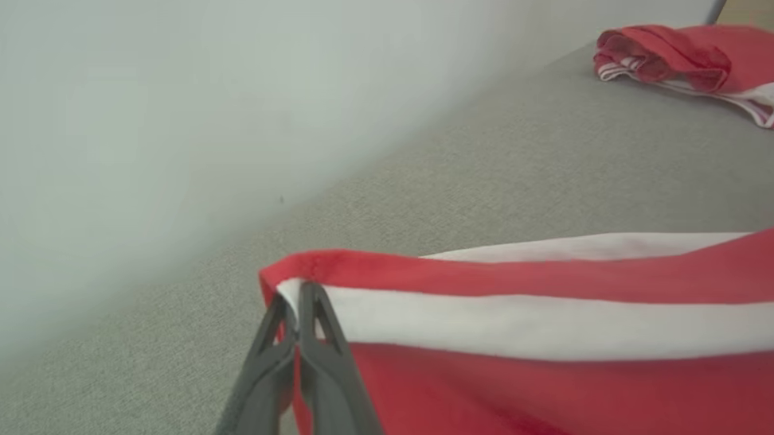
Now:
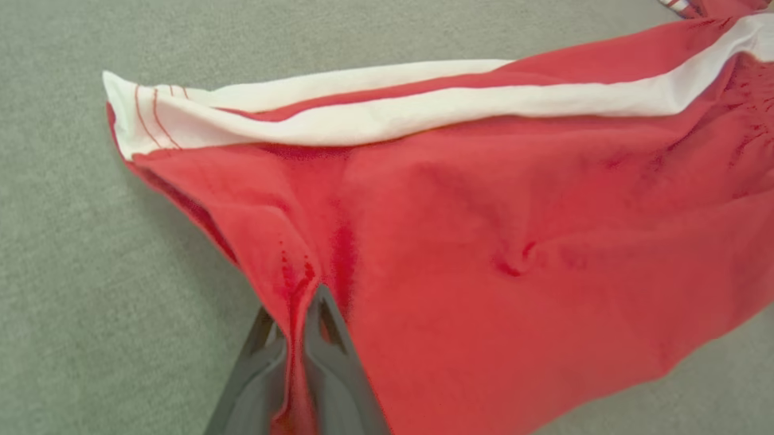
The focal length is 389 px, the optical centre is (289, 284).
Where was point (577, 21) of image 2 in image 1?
[662, 190]
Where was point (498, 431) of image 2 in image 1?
out of view
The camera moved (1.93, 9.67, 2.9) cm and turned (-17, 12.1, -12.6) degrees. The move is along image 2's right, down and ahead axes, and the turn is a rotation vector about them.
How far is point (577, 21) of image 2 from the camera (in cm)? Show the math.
Match in image 1: (662, 190)
Lens distortion: too large to triangulate
Depth by eye ≈ 27.8 cm
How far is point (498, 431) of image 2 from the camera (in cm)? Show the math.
Match in image 1: out of view, so can't triangulate
Depth by eye ≈ 14.1 cm
